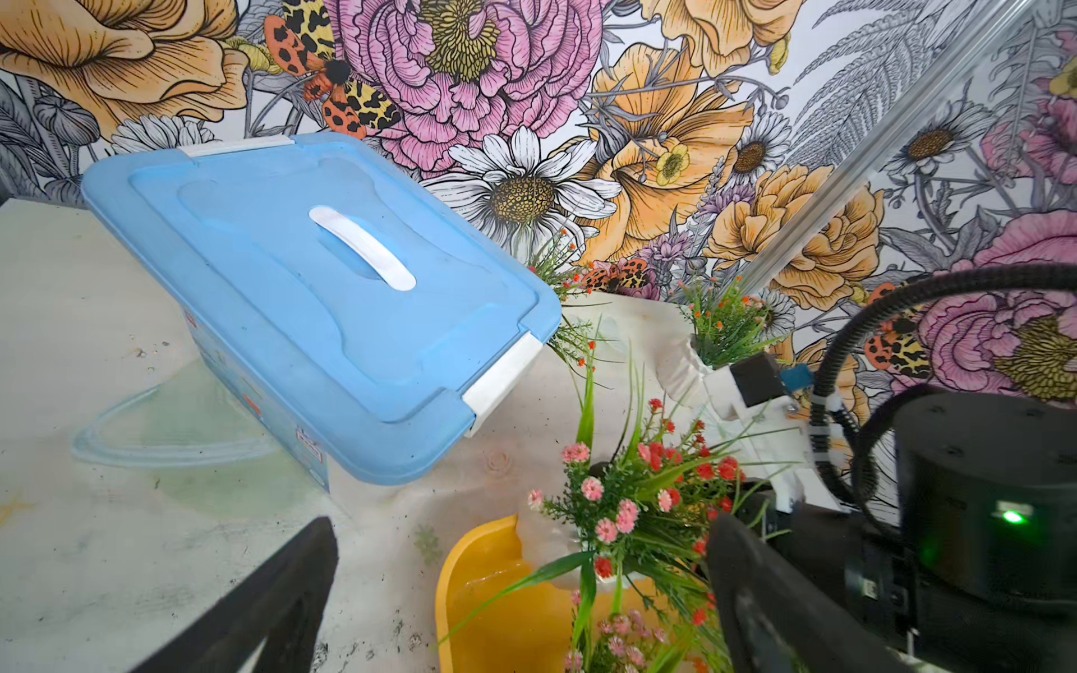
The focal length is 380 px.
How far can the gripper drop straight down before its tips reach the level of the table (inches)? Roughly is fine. Around 12 inches
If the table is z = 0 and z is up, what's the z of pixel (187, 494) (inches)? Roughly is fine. Around 0 inches
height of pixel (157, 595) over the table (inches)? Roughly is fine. Around 0 inches
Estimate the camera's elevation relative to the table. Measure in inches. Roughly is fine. Around 16 inches
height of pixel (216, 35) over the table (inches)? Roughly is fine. Around 8 inches
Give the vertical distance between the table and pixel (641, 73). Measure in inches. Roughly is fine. Around 13 inches
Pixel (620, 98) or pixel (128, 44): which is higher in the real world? Pixel (620, 98)
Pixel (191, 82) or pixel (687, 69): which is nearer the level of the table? Pixel (191, 82)
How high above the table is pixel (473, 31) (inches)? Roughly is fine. Around 12 inches
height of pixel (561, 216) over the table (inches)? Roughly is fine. Around 5 inches
